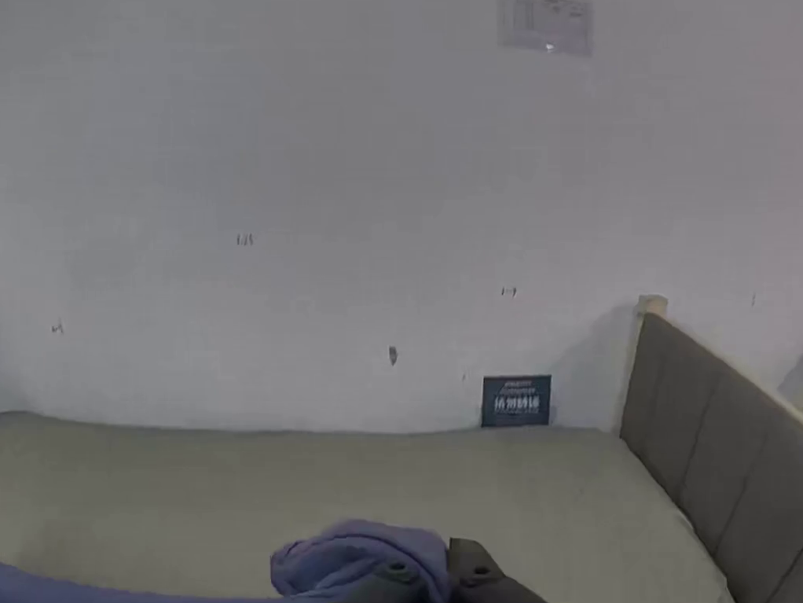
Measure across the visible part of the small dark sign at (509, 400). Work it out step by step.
Real span ≈ 17.4 cm
Endpoints: (482, 402), (549, 399)
Apparent span = √((549 - 482)² + (402 - 399)²) = 67 px
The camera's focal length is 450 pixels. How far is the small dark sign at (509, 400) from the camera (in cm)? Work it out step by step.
Depth = focal length × real span / apparent span = 450 × 17.4 / 67 = 116.9 cm
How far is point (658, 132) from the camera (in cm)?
90.1
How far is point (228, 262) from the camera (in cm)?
93.7
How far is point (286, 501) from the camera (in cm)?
81.0
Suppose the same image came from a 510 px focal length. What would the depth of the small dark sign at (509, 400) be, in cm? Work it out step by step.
Depth = focal length × real span / apparent span = 510 × 17.4 / 67 = 132.4 cm
